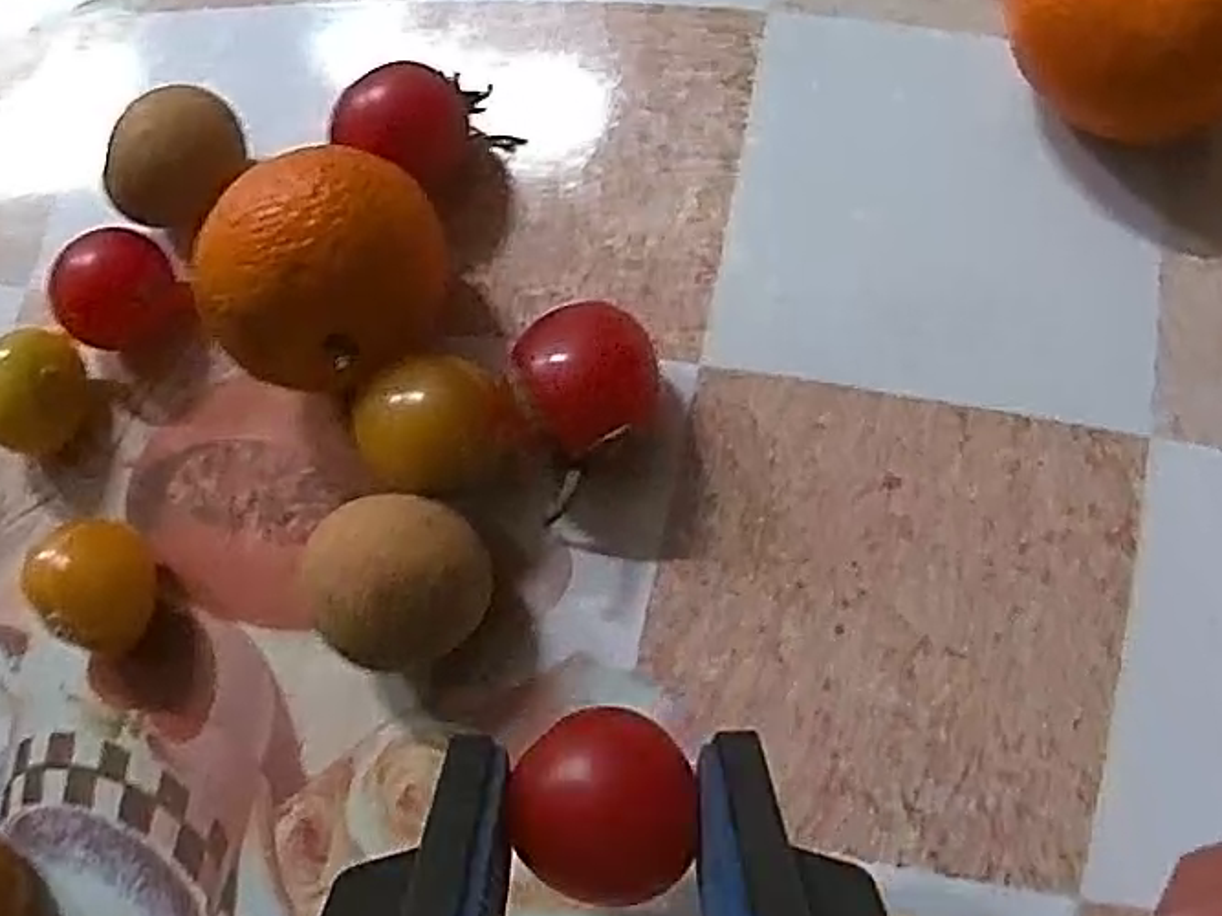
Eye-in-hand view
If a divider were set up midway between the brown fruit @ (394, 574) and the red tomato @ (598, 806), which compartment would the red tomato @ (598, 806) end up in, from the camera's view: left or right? Right
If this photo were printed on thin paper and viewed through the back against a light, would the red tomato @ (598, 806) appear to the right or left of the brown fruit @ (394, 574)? Left
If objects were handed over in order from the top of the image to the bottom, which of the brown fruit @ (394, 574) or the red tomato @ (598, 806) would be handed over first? The brown fruit
